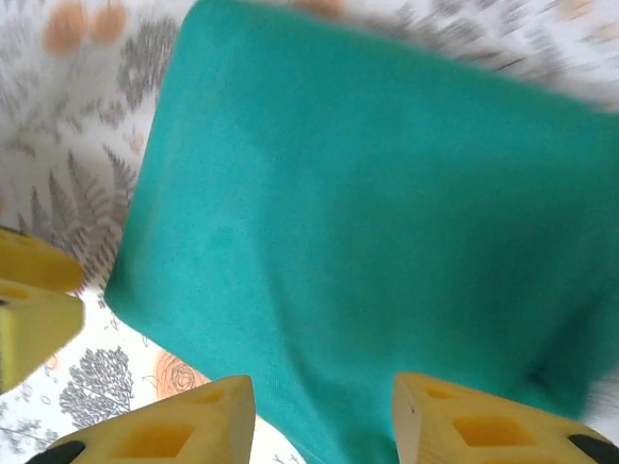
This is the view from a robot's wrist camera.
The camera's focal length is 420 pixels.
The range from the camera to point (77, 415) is 24.0 centimeters.
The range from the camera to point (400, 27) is 19.8 centimeters.
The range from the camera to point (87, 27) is 28.1 centimeters.
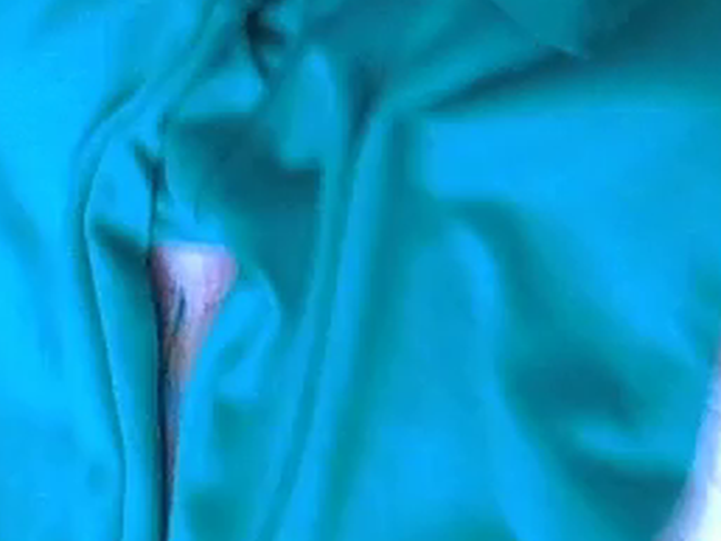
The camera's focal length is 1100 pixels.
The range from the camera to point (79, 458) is 21.6 centimeters.
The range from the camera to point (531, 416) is 18.4 centimeters.
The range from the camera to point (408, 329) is 19.1 centimeters.
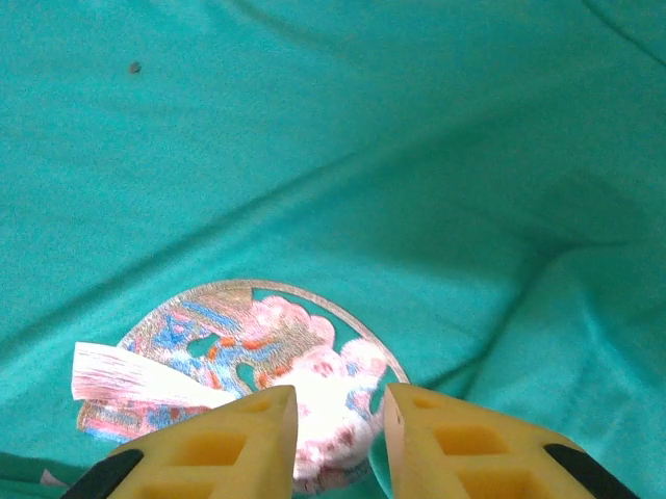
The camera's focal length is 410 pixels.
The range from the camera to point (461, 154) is 14.8 centimeters.
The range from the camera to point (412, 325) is 14.9 centimeters.
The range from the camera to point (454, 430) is 7.1 centimeters.
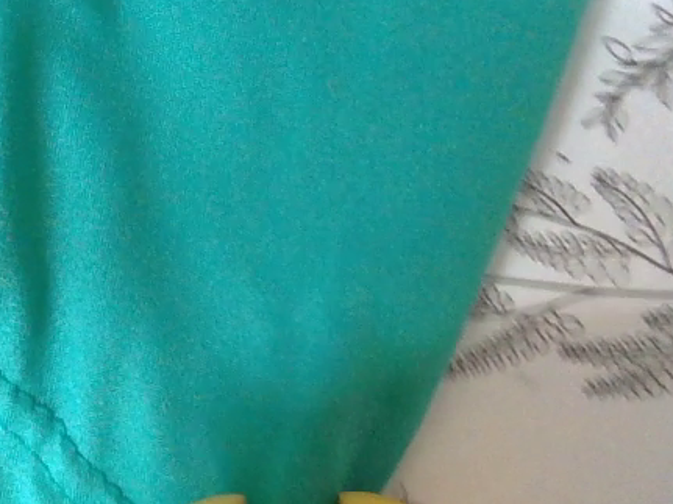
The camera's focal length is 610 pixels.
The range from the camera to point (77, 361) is 10.5 centimeters.
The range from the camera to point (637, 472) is 9.4 centimeters.
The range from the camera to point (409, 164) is 10.3 centimeters.
